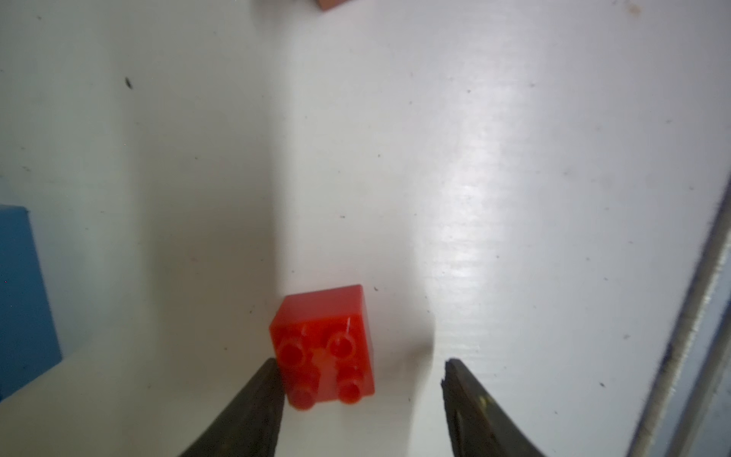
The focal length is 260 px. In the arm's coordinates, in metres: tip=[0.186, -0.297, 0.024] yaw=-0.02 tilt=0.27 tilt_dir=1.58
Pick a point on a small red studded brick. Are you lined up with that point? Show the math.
Small red studded brick: at (322, 347)
Spot straight below the gripper: (364, 371)
Error right in the picture ≈ -0.013 m
Error up in the picture ≈ 0.015 m
Picture right, in the arm's axes = (cos(yaw), sin(yaw)) = (cos(-0.02), sin(-0.02)) = (1.000, -0.020)
Picture up, in the arm's axes = (-sin(yaw), cos(yaw)) = (0.020, 1.000)
Move = error right × picture right + error up × picture up = -0.013 × (1.000, -0.020) + 0.015 × (0.020, 1.000) = (-0.013, 0.015) m
Target = tip + move = (0.186, -0.297) + (-0.013, 0.015) = (0.173, -0.282) m
Distance to move = √((-0.013)² + 0.015²) = 0.01985 m
Lined up (within 0.02 m)? 0.01985 < 0.02, so yes
